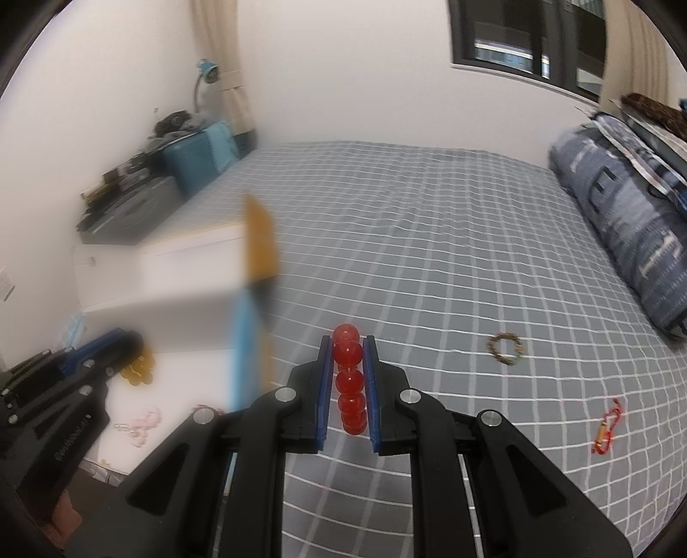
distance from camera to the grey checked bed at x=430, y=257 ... 53.5 cm
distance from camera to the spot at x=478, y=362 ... 33.1 cm
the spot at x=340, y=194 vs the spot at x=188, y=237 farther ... the spot at x=340, y=194
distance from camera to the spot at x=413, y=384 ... 31.6 cm
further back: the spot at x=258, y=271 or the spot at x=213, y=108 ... the spot at x=213, y=108
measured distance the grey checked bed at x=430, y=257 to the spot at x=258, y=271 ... 34.4 cm
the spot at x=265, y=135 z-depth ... 117.7 cm
